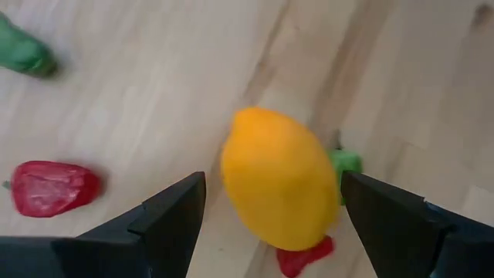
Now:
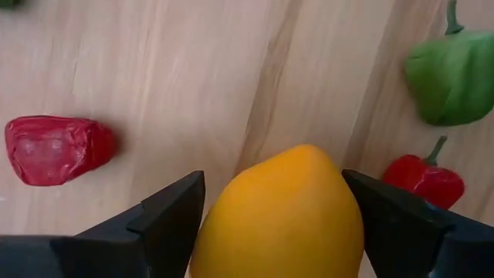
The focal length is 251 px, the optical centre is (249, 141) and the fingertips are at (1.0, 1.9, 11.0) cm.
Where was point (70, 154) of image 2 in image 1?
[66, 192]
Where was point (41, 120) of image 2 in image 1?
[47, 166]
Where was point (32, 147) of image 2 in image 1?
[36, 185]
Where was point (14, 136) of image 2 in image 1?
[21, 176]
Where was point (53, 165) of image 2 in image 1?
[50, 200]
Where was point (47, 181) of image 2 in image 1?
[40, 212]
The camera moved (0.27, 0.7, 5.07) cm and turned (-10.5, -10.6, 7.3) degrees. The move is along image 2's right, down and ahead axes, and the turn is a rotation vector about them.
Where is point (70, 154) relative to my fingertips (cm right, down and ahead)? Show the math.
Match in image 1: (66, 192)
Lens distortion: small
Corrected for the turn = (66, 192) rotated by (10.5, 10.6, -7.3) degrees = (137, 160)
Shift in x = 137 - 70 = 67 px
Pixels from centre = 137 - 249 = -112 px
Depth = (focal length * move right - pixels from centre * move ahead) / shift = (251 * 0.27 - (-112) * 5.07) / 67 = (67.77 - (-567.84)) / 67 = 635.61 / 67 = 9.5 cm
Right of the camera = (x - centre x) * depth / focal length = (70 - 249) * 9.5 / 251 = -6.8 cm
Down from the camera = (y - centre y) * depth / focal length = (154 - 141) * 9.5 / 251 = 0.5 cm
From the fingertips = (right, down, depth) - fingertips = (-6.8, 0.5, 9.5) - (1.0, 1.9, 11.0) = (-7.8, -1.4, -1.5) cm
Between the fingers? no
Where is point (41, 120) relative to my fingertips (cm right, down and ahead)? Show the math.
Match in image 1: (47, 166)
Lens distortion: small
Corrected for the turn = (47, 166) rotated by (10.5, 10.6, -7.3) degrees = (117, 139)
Shift in x = 117 - 41 = 76 px
Pixels from centre = 117 - 249 = -132 px
Depth = (focal length * move right - pixels from centre * move ahead) / shift = (251 * 0.27 - (-132) * 5.07) / 76 = (67.77 - (-669.24)) / 76 = 737.01 / 76 = 9.7 cm
Right of the camera = (x - centre x) * depth / focal length = (41 - 249) * 9.7 / 251 = -8.0 cm
Down from the camera = (y - centre y) * depth / focal length = (120 - 141) * 9.7 / 251 = -0.8 cm
From the fingertips = (right, down, depth) - fingertips = (-8.0, -0.8, 9.7) - (1.0, 1.9, 11.0) = (-9.0, -2.7, -1.3) cm
Between the fingers? no
